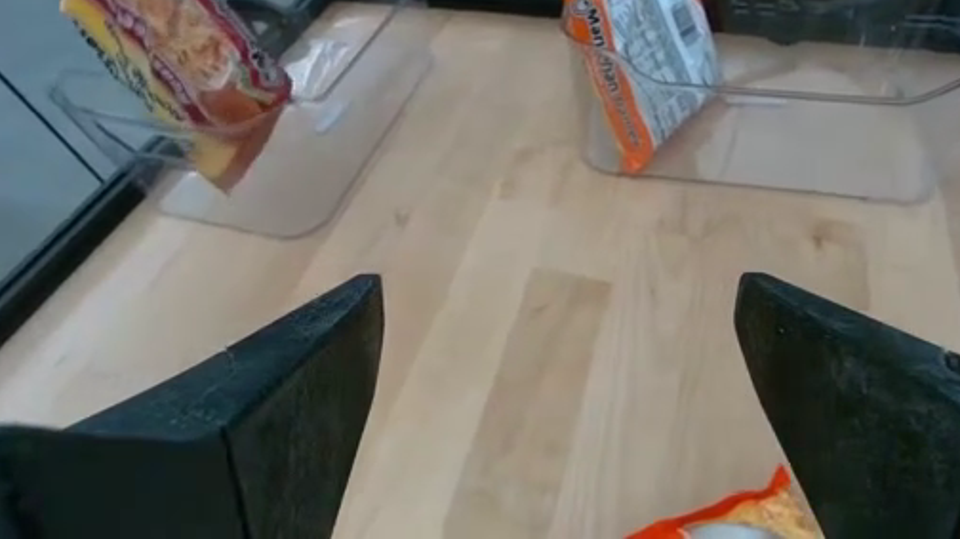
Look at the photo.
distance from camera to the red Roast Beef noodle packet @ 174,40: 309 mm
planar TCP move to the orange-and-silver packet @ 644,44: Right 80 mm / up 15 mm
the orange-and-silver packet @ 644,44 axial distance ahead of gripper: 319 mm
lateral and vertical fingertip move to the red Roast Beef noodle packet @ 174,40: Left 178 mm / up 26 mm
